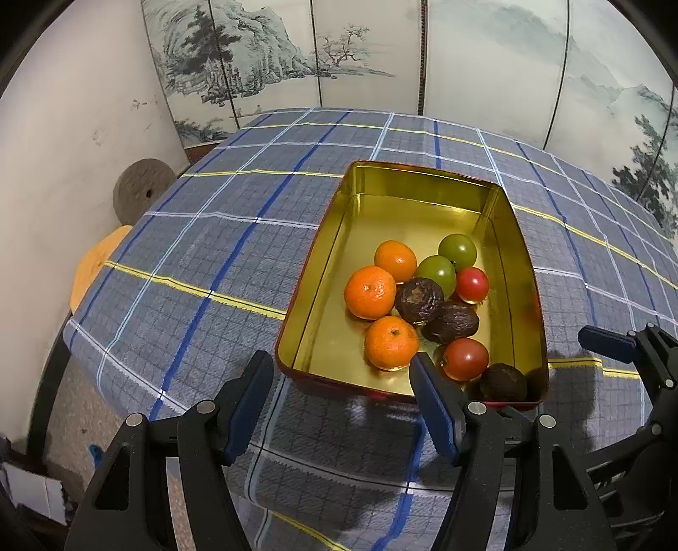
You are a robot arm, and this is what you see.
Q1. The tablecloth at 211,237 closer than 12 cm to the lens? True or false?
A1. false

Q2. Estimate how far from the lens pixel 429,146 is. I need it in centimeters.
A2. approximately 39.2 cm

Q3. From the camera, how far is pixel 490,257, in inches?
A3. approximately 9.4 in

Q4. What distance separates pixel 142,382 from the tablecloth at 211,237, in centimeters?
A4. approximately 18.2 cm

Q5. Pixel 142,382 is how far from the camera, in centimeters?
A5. approximately 17.8 cm

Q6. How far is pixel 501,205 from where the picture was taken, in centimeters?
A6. approximately 23.4 cm

